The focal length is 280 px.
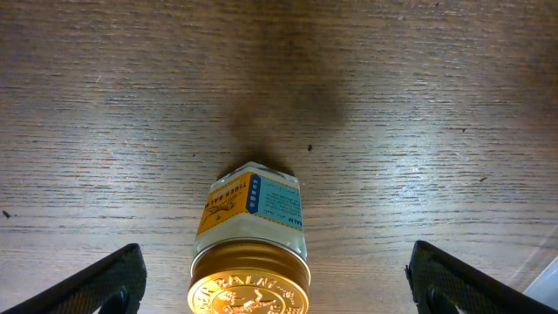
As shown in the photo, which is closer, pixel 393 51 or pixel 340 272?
pixel 393 51

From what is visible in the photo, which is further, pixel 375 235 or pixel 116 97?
pixel 375 235

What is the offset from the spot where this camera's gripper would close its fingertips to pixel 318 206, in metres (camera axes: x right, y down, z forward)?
(0.020, -0.010, 0.042)

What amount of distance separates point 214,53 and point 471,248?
0.163 meters

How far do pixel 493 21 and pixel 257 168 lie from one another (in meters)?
0.096

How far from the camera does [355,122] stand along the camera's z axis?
0.367 feet

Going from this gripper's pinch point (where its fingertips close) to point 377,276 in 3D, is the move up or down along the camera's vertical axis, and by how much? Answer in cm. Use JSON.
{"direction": "down", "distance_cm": 3.8}

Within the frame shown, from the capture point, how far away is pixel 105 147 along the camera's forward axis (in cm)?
11.9

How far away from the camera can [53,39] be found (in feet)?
0.316

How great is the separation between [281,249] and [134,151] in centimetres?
7.6

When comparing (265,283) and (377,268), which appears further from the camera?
(377,268)

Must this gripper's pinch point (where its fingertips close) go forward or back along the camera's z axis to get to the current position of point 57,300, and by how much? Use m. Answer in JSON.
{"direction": "back", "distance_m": 0.035}

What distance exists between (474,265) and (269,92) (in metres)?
0.156

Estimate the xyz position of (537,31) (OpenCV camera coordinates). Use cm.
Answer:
(8.5, -4.2, 9.3)

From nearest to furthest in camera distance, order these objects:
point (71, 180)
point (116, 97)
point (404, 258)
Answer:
1. point (116, 97)
2. point (71, 180)
3. point (404, 258)

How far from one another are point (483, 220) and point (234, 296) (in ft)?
0.424

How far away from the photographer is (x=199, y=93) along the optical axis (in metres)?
0.105

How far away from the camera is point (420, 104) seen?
10.7 cm

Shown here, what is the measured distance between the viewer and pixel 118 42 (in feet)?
0.318

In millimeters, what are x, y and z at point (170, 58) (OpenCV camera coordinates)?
(-38, -35, 99)

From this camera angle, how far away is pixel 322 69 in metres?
0.100

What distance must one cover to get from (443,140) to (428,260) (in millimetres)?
55

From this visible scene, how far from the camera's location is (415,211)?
138mm

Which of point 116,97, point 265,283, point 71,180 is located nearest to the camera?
point 265,283

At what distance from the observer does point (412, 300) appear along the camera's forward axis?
7.18 inches

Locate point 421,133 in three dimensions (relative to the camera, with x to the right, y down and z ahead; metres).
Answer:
(0.057, -0.010, 0.114)

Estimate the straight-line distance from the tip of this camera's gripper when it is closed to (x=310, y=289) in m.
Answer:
0.096
